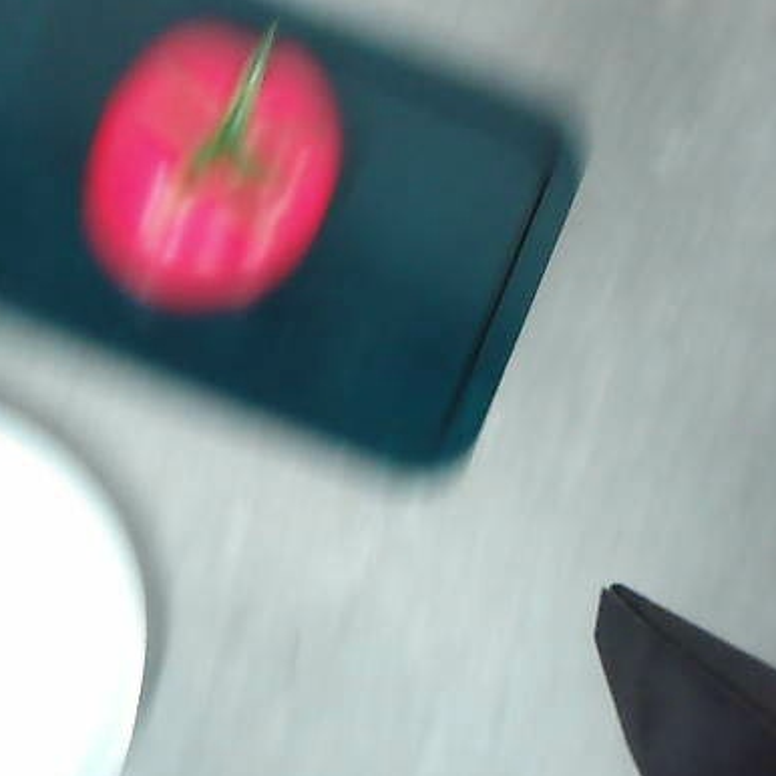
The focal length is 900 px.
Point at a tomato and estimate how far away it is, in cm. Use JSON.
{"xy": [214, 161], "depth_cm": 27.5}
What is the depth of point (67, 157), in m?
0.333
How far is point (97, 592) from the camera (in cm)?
32.8
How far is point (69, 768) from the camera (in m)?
0.327
